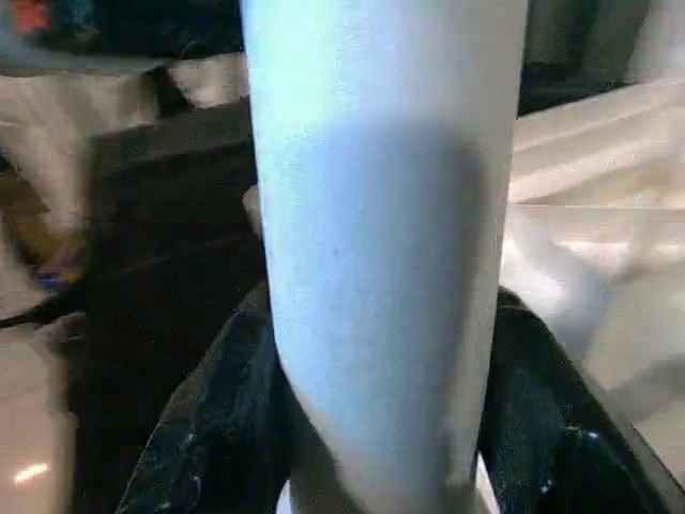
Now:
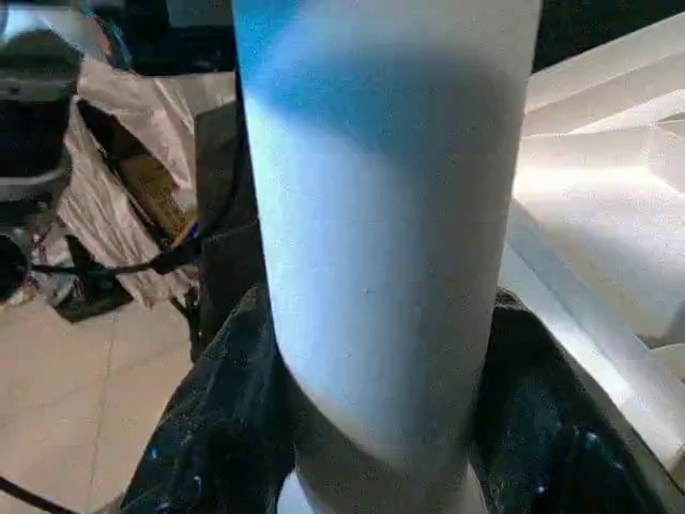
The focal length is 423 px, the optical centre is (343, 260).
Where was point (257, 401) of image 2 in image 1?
on the gripper
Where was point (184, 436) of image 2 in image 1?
on the gripper
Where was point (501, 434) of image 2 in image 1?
on the gripper
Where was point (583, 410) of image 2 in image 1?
on the gripper
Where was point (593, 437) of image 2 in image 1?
on the gripper
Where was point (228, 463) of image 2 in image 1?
on the gripper
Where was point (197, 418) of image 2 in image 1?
on the gripper
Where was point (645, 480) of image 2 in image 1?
on the gripper
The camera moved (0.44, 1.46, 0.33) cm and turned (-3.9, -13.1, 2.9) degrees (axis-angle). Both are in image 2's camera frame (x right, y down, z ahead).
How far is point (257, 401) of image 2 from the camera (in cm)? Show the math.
Same point in image 1: it moves with the camera, so can't triangulate
Depth ≈ 6.5 cm
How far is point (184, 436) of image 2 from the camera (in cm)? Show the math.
Same point in image 1: it moves with the camera, so can't triangulate
Depth ≈ 6.0 cm
